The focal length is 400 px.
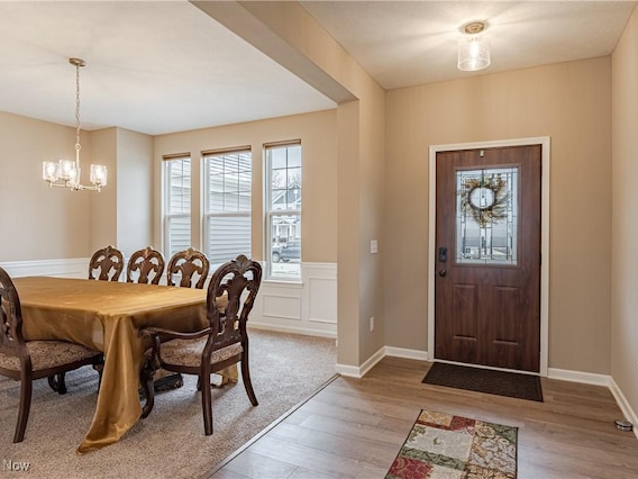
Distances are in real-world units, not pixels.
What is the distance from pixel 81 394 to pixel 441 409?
265 centimetres

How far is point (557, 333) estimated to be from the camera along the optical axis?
332cm

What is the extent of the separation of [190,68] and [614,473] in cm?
406

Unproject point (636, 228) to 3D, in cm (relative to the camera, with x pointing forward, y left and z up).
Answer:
(248, -200, 7)

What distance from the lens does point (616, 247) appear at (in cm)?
298

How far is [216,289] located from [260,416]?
3.02 feet

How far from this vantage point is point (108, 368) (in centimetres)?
235

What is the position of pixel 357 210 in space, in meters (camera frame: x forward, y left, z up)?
(3.41, -0.33, 0.24)

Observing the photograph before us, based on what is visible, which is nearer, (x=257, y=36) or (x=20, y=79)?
(x=257, y=36)

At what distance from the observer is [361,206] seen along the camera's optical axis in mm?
3423

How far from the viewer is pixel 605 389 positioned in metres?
3.08

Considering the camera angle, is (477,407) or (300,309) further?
(300,309)

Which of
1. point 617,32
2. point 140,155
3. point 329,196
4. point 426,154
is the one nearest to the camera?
point 617,32

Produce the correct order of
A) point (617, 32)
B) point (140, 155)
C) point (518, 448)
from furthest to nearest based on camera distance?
1. point (140, 155)
2. point (617, 32)
3. point (518, 448)

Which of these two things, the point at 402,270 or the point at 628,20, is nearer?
the point at 628,20

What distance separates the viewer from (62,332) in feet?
8.84

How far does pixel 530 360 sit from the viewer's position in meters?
3.41

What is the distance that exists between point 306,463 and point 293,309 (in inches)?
115

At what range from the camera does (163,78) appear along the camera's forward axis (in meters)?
3.76

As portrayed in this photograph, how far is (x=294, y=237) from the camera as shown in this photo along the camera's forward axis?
509 cm

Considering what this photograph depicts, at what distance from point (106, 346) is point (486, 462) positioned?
7.34 feet

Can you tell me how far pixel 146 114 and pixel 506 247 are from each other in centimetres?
431

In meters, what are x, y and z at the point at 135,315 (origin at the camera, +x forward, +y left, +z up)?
(2.43, 1.10, -0.46)
